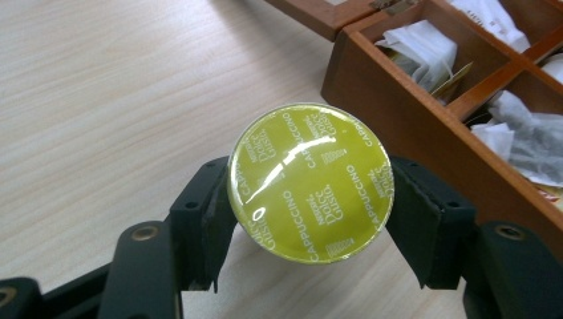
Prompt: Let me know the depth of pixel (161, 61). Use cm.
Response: 18.9 cm

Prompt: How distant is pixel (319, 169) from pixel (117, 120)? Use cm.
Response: 13.6 cm

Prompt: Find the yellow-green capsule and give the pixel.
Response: (310, 182)

